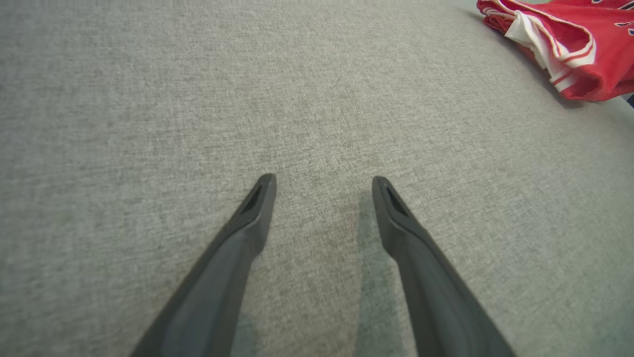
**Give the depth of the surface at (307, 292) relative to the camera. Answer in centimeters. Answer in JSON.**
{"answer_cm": 7.6}

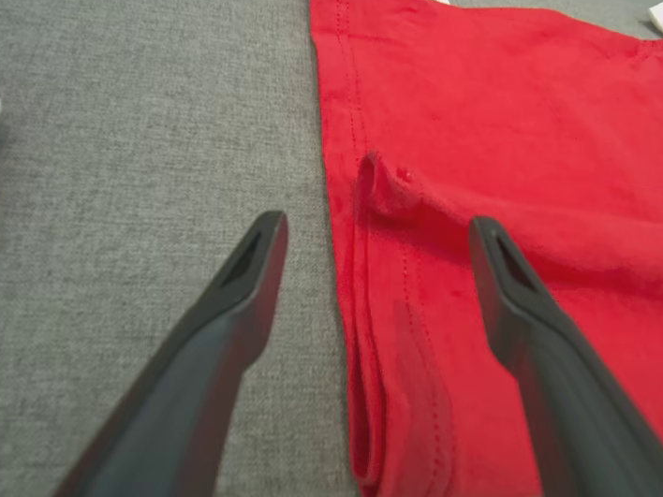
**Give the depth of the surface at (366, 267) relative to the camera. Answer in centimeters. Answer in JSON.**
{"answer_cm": 12.7}

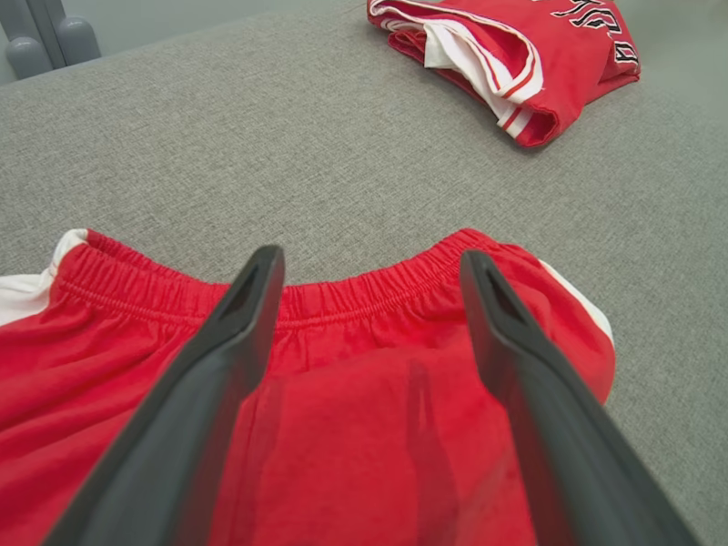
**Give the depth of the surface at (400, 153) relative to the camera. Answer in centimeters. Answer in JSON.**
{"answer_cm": 23.3}

